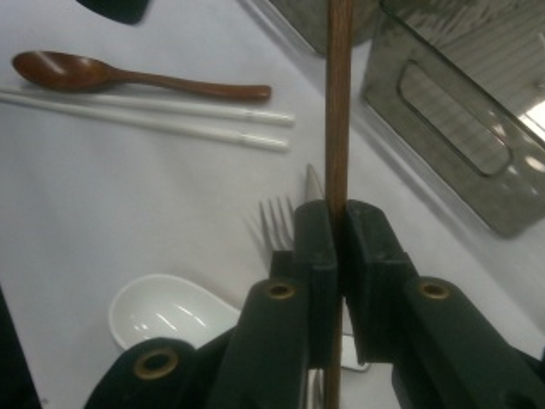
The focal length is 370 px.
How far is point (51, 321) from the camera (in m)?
0.20
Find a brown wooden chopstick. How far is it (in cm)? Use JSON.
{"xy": [338, 103], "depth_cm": 8.0}
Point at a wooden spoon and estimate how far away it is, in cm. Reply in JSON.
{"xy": [70, 72], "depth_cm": 26.2}
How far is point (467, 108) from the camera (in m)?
0.20
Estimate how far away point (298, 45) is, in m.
0.30
